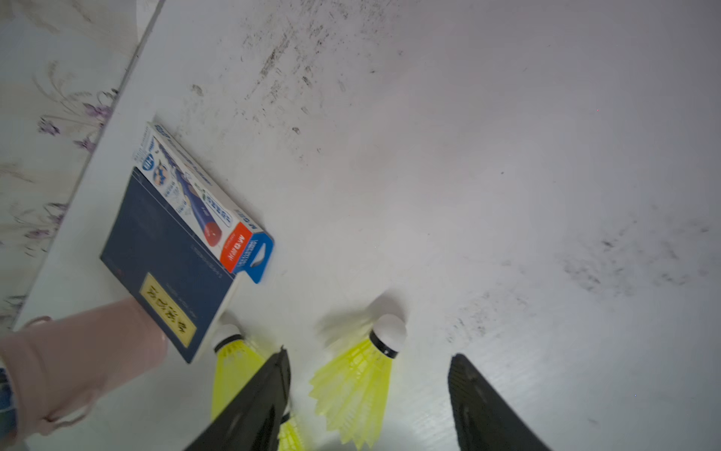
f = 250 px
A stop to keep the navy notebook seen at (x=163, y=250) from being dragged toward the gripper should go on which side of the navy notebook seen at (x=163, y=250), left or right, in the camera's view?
right

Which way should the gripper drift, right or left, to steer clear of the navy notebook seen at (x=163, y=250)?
right

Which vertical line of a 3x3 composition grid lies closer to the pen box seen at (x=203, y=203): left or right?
left

